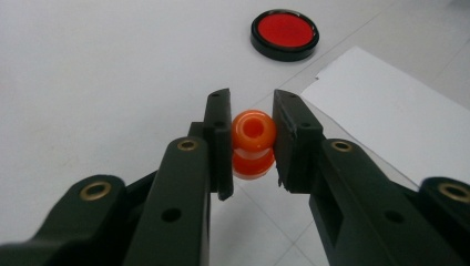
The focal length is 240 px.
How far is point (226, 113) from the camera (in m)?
0.092
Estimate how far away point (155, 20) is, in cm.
25.7
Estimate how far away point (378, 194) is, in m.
0.058
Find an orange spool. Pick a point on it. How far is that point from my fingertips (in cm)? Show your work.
Where the fingertips would meet: pixel (245, 122), depth: about 10.8 cm
Orange spool: pixel (253, 125), depth: about 10.5 cm
Ahead = object depth - fingertip depth = 10.5 - 10.8 = -0.3 cm
Right of the fingertips: about 0.3 cm
Down from the fingertips: about 0.1 cm
Straight-line distance = sqrt(ahead^2 + right^2 + down^2) = sqrt((-0.3)^2 + 0.3^2 + 0.1^2) = 0.4 cm
